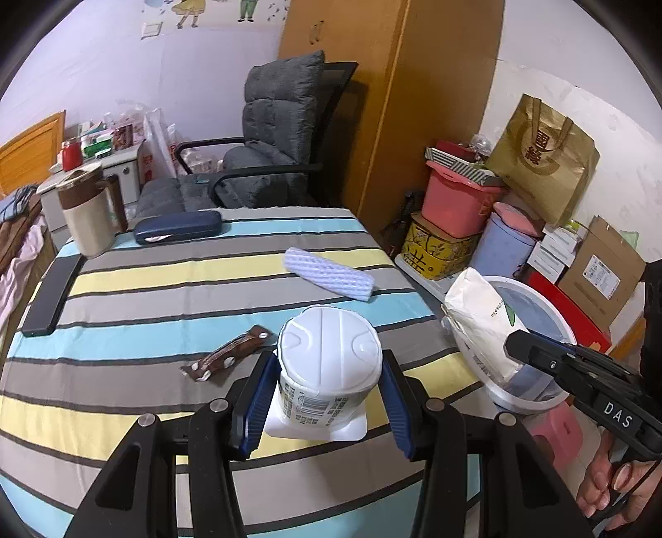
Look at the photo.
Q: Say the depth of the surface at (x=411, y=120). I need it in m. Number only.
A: 0.577
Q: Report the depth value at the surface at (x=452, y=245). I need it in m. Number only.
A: 0.744
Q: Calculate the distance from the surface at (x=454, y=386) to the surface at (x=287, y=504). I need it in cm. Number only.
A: 19.1
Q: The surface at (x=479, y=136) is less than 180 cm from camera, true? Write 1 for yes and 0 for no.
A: 1
